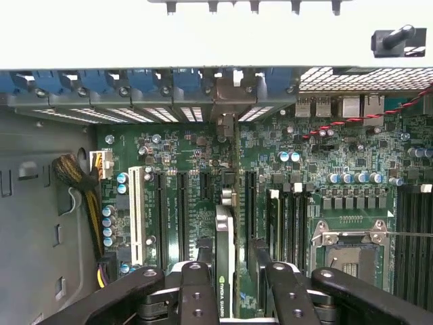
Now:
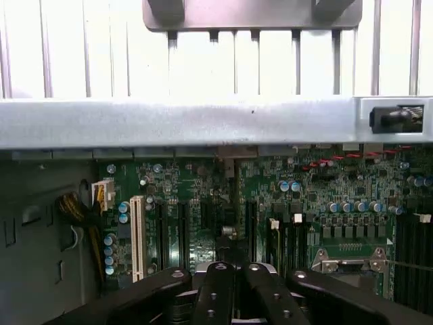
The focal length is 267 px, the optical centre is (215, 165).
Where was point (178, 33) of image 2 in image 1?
[177, 4]
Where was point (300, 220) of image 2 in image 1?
[300, 190]
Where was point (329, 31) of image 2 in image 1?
[329, 3]
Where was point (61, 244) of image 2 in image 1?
[59, 208]
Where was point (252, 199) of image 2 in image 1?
[252, 170]
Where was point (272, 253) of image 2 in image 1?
[271, 223]
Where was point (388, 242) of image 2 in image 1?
[389, 215]
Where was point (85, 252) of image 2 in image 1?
[83, 221]
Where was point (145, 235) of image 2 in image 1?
[143, 206]
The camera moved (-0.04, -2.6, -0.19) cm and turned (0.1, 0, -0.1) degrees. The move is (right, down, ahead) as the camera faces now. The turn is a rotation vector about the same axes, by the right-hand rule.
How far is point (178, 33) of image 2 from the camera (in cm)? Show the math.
Match in image 1: (177, 4)
Lens distortion: small
Corrected for the turn = (177, 4) rotated by (-0.1, 0, 0.1) degrees = (177, 5)
Parallax in y = 5 − 33 = -28 px
Pixels from centre = 5 − 165 = -160 px
Depth = (focal length × move down − pixels from centre × move ahead) ÷ parallax = (267 × (-2.6) − (-160) × (-0.19)) ÷ (-28) = (-694.2 − 30.4) ÷ (-28) = -724.6 ÷ (-28) = 25.9 cm
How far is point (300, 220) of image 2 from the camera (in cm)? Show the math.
Match in image 1: (300, 190)
Lens distortion: small
Corrected for the turn = (300, 190) rotated by (-0.1, 0, 0.1) degrees = (300, 191)
Parallax in y = 191 − 220 = -29 px
Pixels from centre = 191 − 165 = 26 px
Depth = (focal length × move down − pixels from centre × move ahead) ÷ parallax = (267 × (-2.6) − 26 × (-0.19)) ÷ (-29) = (-694.2 − (-4.94)) ÷ (-29) = -689.26 ÷ (-29) = 23.8 cm
